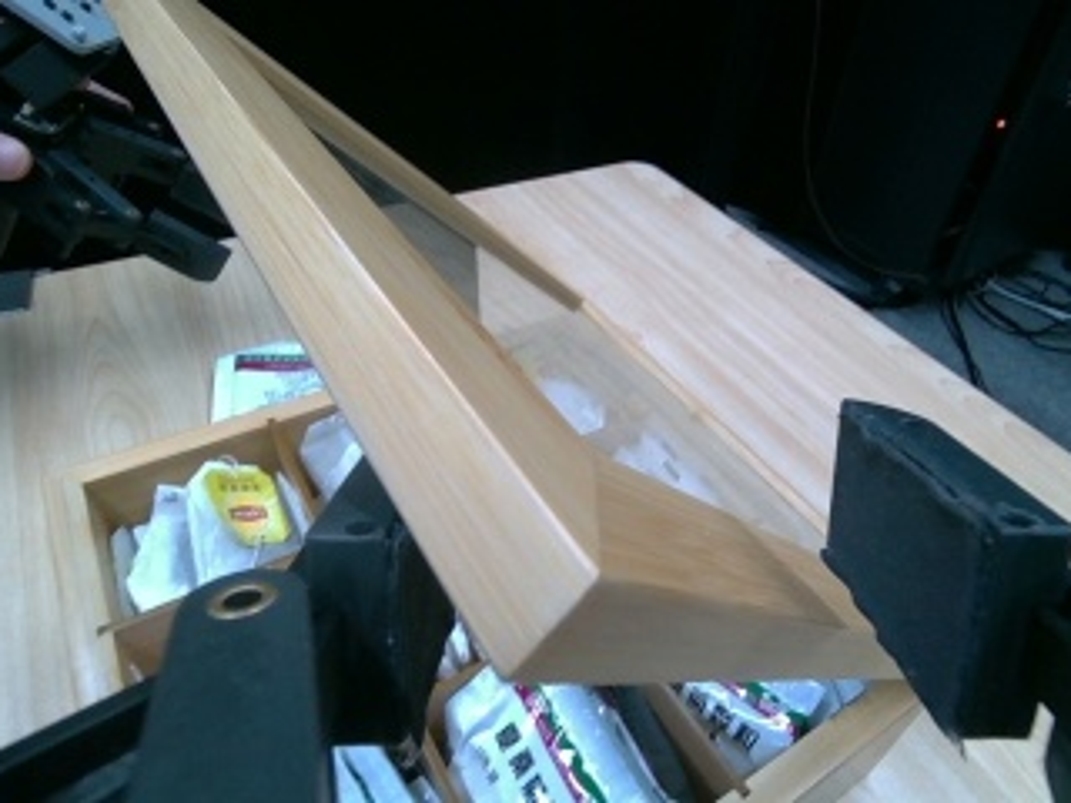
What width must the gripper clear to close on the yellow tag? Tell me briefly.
Roughly 2.1 cm.
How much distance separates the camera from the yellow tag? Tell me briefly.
Depth: 27.5 cm.
